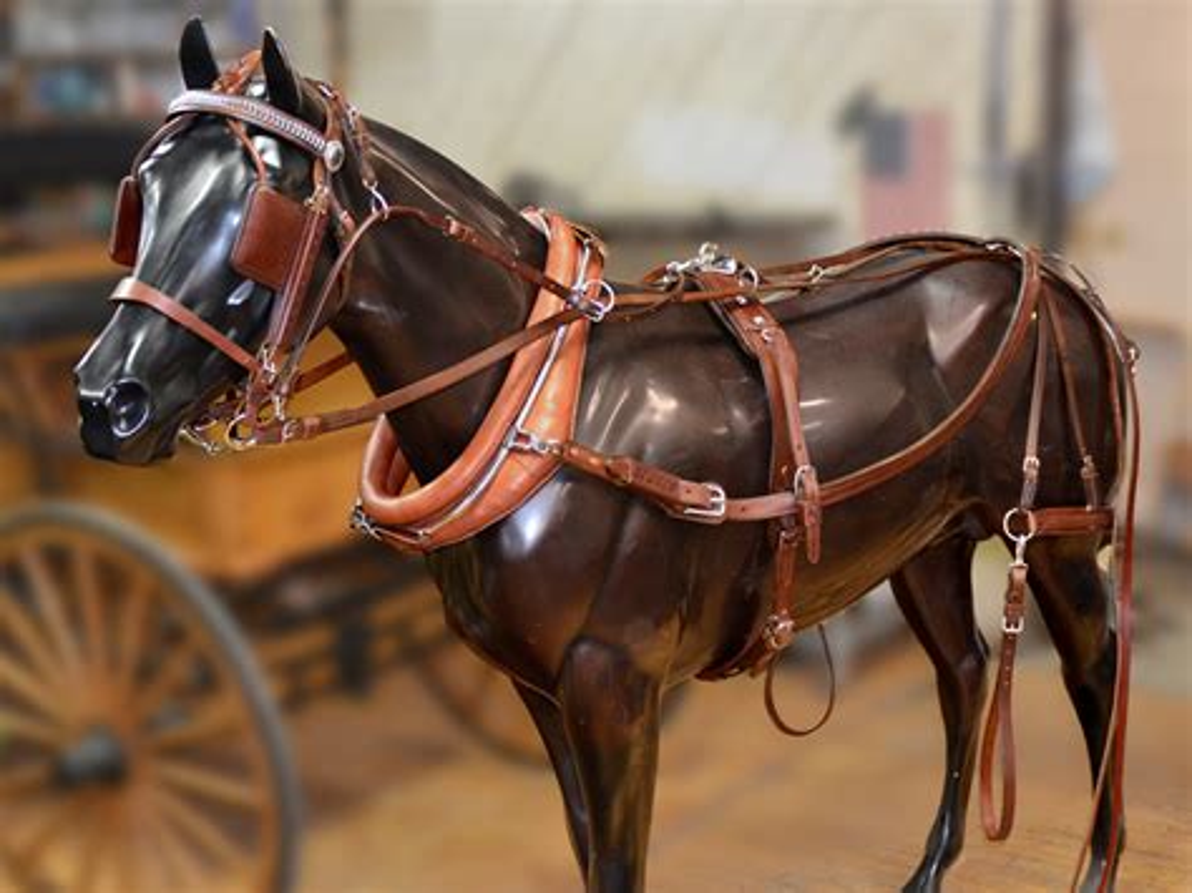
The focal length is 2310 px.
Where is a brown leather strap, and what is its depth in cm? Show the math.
Position in the image: (1012, 617)
Edges: (992, 838), (1042, 300)
Size in the image = sqrt((1042 - 992)^2 + (838 - 300)^2) = 540 px
Actual size: about 105.0 cm
Depth = focal length * actual size / size in the image = 2310 * 105.0 / 540 = 449.2 cm
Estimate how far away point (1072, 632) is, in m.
4.59
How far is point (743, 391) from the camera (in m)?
4.17
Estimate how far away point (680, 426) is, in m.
4.08
